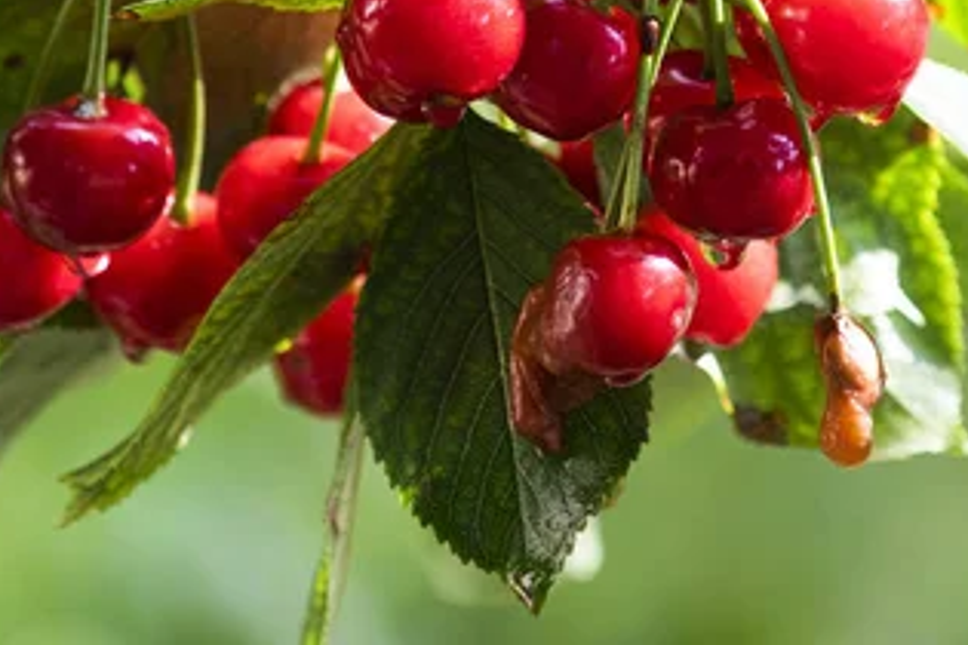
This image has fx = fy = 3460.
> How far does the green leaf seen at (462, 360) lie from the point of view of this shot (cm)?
36 cm or so.
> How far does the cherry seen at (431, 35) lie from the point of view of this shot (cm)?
34 cm or so.
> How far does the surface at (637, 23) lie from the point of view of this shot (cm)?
35 cm or so.
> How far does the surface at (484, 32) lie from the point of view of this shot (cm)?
34 cm or so.
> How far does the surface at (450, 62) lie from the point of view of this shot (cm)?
34 cm or so.
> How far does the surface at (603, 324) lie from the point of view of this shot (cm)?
34 cm or so.
